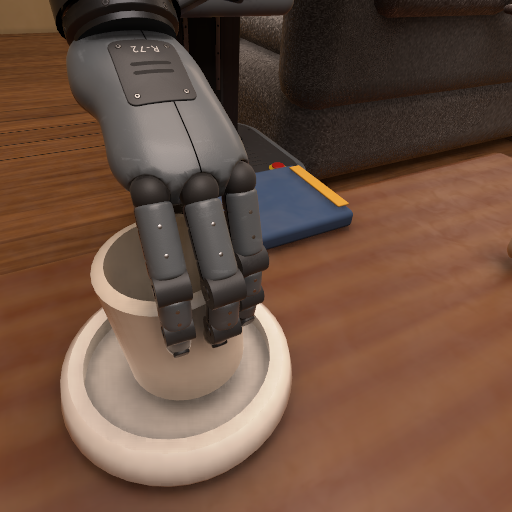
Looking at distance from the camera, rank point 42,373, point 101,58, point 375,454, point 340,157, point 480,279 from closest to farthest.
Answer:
point 101,58 < point 375,454 < point 42,373 < point 480,279 < point 340,157

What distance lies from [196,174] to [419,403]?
0.267m

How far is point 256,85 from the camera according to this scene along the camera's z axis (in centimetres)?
139.2

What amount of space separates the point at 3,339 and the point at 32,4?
153.62 inches

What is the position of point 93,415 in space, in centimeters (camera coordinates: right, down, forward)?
(-11.0, 10.8, 26.6)

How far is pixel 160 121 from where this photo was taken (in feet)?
0.599

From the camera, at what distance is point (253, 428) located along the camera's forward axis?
0.266m

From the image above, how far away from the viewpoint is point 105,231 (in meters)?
1.188

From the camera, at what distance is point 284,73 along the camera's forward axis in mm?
1181

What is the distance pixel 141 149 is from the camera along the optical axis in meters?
0.176

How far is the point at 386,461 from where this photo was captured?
285 mm

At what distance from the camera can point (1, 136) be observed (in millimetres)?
1677

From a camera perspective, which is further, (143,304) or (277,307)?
(277,307)

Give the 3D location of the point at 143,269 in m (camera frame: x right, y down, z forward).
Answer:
(-0.082, 0.010, 0.286)

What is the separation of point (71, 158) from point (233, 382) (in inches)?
59.41

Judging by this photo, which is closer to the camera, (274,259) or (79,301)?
(79,301)

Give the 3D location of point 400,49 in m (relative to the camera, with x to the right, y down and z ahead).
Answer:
(0.442, -0.631, 1.201)

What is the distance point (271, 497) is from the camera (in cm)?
26.3

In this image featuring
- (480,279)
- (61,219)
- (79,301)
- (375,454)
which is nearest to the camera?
(375,454)

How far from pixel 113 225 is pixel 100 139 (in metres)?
0.683

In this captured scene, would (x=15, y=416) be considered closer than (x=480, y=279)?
Yes

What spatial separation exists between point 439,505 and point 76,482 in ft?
0.802

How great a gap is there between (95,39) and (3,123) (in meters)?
1.981
